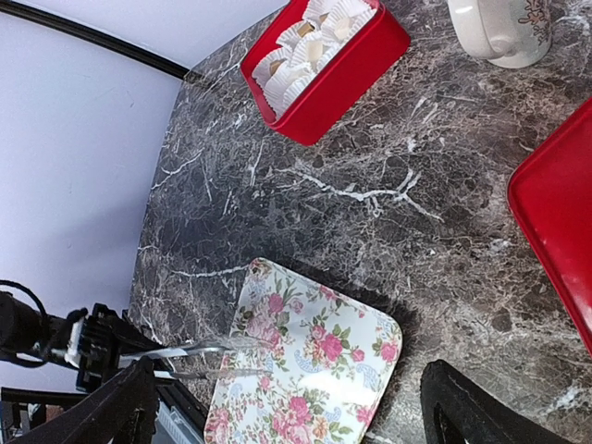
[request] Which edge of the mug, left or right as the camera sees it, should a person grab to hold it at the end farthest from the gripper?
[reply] right
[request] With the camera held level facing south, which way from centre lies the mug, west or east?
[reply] west
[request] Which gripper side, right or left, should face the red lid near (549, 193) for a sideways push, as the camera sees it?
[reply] right
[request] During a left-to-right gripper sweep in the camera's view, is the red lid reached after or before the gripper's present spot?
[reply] after
